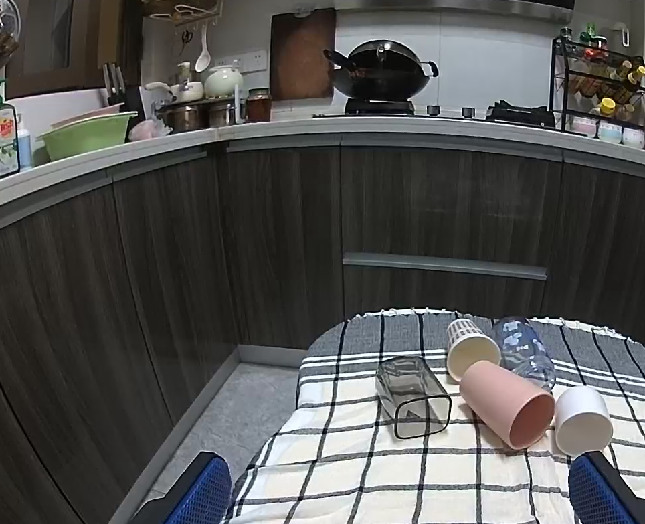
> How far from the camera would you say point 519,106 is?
around 136.4 centimetres
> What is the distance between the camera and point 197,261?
around 112.3 centimetres
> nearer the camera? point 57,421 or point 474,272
point 57,421
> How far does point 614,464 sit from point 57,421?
around 88.1 centimetres
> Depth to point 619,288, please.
around 95.2 centimetres
